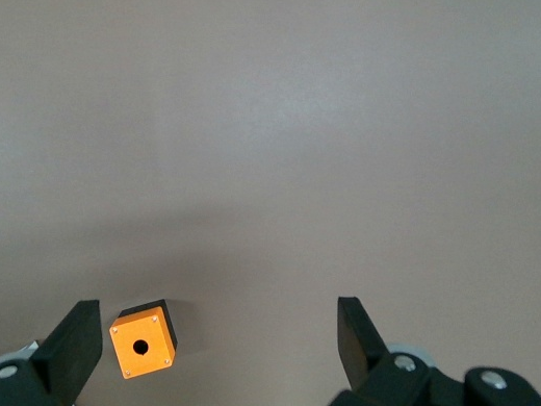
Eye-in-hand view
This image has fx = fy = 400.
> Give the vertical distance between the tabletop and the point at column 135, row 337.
6cm
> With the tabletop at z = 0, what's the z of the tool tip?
46cm
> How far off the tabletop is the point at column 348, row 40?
0cm
